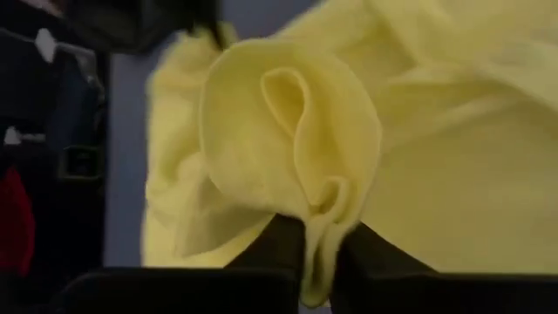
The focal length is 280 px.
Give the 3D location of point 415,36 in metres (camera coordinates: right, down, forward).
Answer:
(0.075, -0.067, 0.154)

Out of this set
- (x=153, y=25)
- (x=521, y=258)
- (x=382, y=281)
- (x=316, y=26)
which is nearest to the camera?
(x=382, y=281)

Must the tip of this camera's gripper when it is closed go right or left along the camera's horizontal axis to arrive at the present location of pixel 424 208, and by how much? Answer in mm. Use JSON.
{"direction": "right", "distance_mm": 64}

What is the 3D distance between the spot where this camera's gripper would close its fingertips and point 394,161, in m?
0.074

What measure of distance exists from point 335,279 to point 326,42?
159mm

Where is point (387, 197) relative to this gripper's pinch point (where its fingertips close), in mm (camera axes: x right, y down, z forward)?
(50, 3, 48)

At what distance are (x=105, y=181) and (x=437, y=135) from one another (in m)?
0.412

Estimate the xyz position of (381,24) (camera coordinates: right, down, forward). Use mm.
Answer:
(61, -80, 168)

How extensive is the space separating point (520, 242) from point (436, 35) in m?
0.107

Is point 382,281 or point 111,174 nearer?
point 382,281

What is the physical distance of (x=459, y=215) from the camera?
0.135 metres

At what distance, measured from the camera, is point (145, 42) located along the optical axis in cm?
34.6

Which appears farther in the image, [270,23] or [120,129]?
[120,129]

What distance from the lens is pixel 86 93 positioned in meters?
1.560

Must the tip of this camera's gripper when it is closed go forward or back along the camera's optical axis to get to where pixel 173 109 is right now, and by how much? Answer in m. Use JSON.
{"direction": "forward", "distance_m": 0.054}

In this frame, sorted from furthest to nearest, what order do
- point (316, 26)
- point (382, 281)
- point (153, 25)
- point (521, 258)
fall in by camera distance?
point (153, 25) > point (316, 26) > point (521, 258) > point (382, 281)

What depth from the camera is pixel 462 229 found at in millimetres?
134

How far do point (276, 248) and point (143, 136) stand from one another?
0.325 m

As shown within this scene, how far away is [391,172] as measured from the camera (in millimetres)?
157

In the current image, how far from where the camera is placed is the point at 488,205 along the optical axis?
0.129m

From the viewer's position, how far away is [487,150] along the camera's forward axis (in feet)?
0.432

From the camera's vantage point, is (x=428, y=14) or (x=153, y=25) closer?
(x=428, y=14)

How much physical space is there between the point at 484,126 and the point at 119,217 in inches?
15.13

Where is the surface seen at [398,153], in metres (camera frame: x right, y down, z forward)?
(0.066, -0.002, 0.156)

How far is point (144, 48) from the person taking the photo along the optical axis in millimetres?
355

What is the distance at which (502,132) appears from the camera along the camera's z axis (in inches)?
5.09
